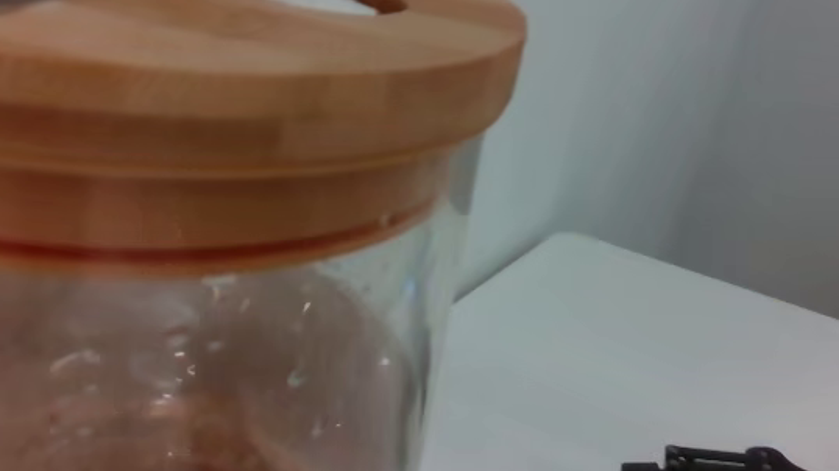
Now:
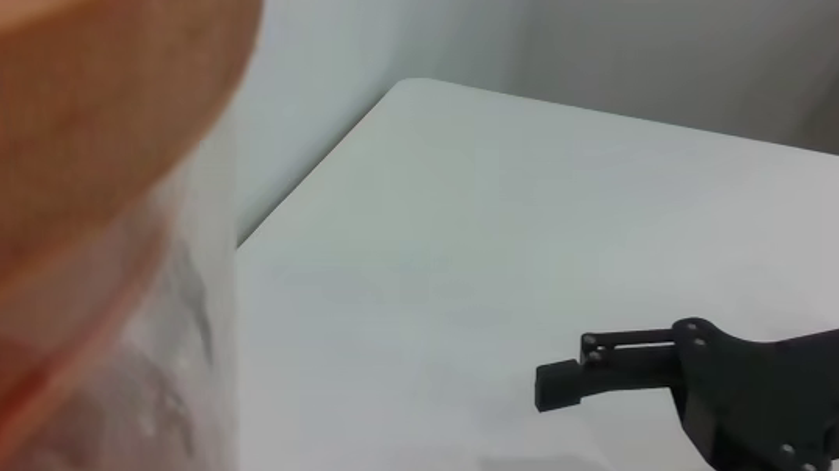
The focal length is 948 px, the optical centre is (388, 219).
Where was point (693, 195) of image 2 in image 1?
[814, 376]
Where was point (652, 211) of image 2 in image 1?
[772, 382]
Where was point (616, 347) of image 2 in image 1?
[695, 460]
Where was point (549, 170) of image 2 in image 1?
[679, 331]
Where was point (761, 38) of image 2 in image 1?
out of view
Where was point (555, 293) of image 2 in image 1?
[665, 435]
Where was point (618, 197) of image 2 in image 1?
[741, 365]
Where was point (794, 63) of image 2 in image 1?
out of view
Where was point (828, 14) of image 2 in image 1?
out of view
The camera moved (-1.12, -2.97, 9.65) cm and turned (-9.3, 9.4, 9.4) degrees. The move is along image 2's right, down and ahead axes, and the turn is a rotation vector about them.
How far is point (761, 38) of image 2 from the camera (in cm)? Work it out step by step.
In image 1: out of view, so can't triangulate
Estimated depth ≈ 125.5 cm
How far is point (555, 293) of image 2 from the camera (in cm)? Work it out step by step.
In image 1: (665, 435)
Lens distortion: small
Without the rotation = (665, 435) rotated by (9.3, -9.4, -9.4) degrees = (516, 240)
Shift in y = 240 − 293 = -53 px
Pixels from centre = 240 − 219 = 21 px
Depth = (focal length × move down − pixels from centre × move ahead) ÷ shift = (948 × (-2.97) − 21 × 9.65) ÷ (-53) = (-2815.56 − 202.65) ÷ (-53) = -3018.21 ÷ (-53) = 56.9 cm
